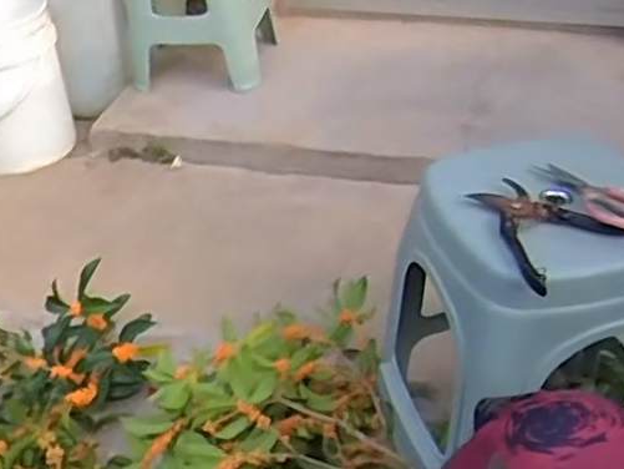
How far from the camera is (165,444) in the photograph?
3.596 ft

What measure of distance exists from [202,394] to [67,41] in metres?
1.594

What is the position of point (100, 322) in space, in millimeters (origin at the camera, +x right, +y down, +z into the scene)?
(-382, 159, 1438)

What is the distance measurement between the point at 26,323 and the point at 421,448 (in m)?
0.831

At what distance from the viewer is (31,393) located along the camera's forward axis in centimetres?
126.9

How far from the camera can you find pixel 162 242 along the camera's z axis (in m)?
1.847

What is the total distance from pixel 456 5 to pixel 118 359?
1.888 m

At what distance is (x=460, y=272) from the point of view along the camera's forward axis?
0.887 m

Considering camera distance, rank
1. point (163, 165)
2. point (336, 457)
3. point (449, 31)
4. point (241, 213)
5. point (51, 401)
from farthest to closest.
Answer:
point (449, 31), point (163, 165), point (241, 213), point (51, 401), point (336, 457)

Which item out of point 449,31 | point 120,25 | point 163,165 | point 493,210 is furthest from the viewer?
point 449,31

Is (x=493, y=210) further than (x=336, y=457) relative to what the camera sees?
No

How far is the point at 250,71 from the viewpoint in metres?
2.564

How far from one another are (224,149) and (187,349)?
85.1 cm

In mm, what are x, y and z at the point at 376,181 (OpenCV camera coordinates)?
(168, -137, 2024)

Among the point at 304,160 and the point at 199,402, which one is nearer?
the point at 199,402

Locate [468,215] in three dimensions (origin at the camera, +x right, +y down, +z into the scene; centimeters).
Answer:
(18.2, -2.2, 90.5)

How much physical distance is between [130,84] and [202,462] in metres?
1.732

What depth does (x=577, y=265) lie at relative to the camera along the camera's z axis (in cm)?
81.6

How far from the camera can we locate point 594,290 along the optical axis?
2.659ft

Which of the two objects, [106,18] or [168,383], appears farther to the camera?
[106,18]

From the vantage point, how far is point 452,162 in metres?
1.032

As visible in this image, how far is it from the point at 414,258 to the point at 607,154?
11.75 inches

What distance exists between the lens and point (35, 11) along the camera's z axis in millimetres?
2062
